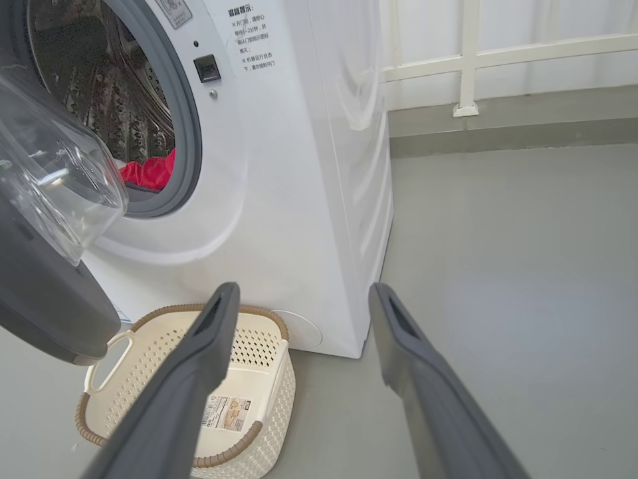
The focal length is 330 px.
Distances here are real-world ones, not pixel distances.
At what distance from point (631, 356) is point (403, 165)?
0.771 m

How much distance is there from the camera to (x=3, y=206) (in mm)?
178

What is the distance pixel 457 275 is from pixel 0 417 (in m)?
1.010

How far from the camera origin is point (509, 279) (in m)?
0.652

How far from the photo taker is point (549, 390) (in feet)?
1.550

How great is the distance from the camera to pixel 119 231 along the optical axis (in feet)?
1.686

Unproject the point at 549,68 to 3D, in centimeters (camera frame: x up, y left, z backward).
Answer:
(54.2, -72.8, -111.5)

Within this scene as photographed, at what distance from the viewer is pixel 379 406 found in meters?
0.494

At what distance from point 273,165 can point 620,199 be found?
2.753 feet

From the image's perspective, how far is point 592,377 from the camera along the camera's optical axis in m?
0.476

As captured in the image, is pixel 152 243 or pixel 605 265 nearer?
pixel 152 243

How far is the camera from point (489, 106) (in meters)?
1.160

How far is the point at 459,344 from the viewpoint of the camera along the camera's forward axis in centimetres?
55.8

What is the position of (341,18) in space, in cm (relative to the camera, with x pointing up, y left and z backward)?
(24.5, -2.3, -38.3)

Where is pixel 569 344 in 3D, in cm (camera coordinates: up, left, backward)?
(-16.4, -39.2, -52.3)

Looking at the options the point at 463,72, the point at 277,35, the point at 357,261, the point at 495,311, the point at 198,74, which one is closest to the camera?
the point at 277,35

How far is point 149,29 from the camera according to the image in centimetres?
30.7

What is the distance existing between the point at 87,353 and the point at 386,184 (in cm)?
64.3

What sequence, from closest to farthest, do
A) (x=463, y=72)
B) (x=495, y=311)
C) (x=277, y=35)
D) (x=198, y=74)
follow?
(x=277, y=35)
(x=198, y=74)
(x=495, y=311)
(x=463, y=72)

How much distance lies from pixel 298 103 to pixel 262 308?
316 mm

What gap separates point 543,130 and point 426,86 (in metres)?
0.402

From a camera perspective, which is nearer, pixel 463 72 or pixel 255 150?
pixel 255 150
